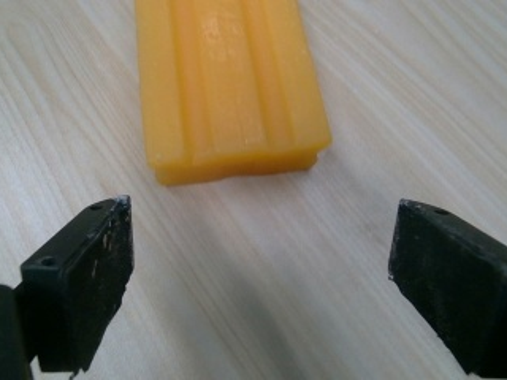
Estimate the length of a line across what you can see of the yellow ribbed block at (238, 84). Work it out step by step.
Physical span ≈ 7.1 cm
Opposite edges: (142, 93), (315, 78)
Span in pixels = √((315 − 142)² + (93 − 78)²) = 174 px
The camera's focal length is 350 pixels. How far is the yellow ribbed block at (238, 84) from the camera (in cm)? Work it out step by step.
Depth = focal length × physical span ÷ span in pixels = 350 × 7.1 ÷ 174 = 14.3 cm
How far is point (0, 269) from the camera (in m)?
0.145
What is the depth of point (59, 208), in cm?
15.3
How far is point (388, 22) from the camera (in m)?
0.186
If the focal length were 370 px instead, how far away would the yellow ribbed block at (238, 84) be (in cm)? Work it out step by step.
Depth = focal length × physical span ÷ span in pixels = 370 × 7.1 ÷ 174 = 15.1 cm
